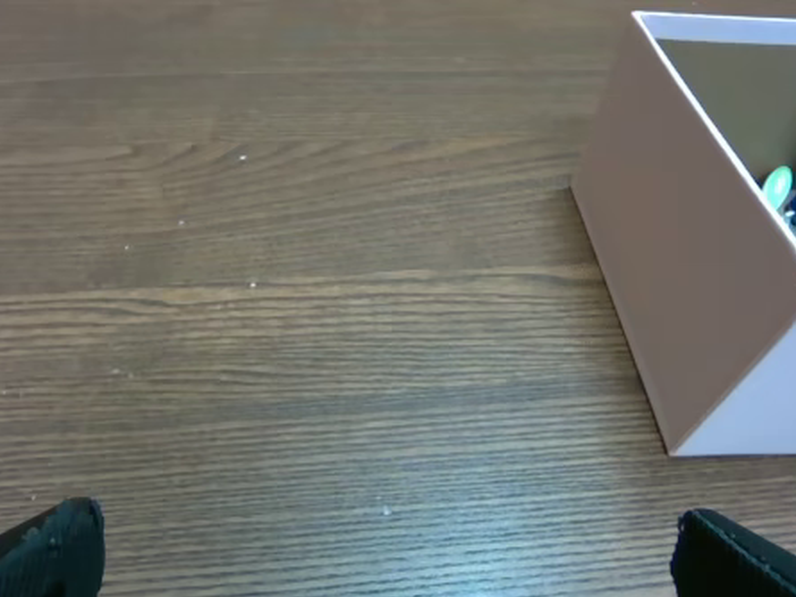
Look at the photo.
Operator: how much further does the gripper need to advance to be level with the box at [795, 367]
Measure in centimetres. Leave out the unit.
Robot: 9.5
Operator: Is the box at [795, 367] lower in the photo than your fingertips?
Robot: no
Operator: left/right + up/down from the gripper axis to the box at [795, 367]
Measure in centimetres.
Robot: right by 13.4, then down by 2.5
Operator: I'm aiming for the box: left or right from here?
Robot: right
